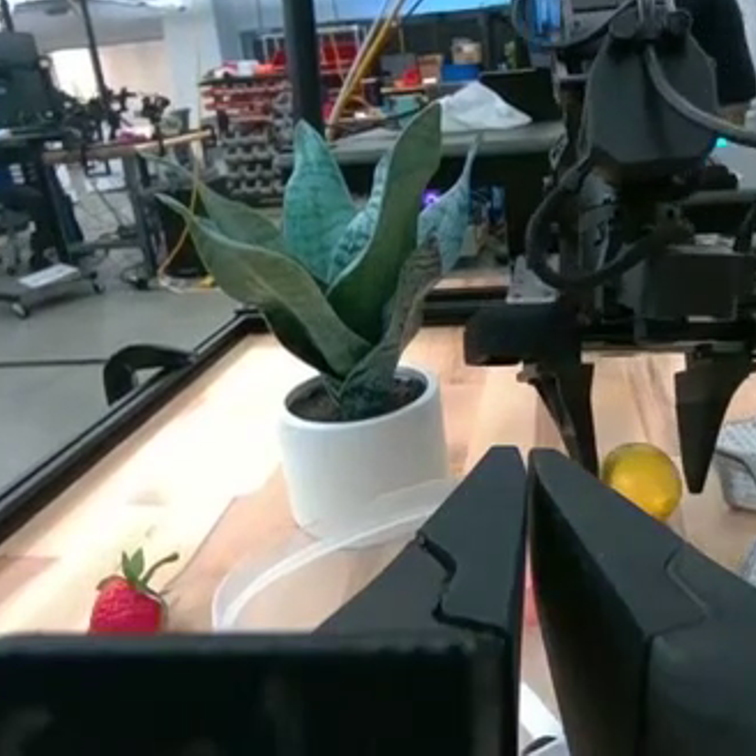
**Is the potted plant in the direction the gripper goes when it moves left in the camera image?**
yes

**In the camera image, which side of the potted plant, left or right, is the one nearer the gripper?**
right

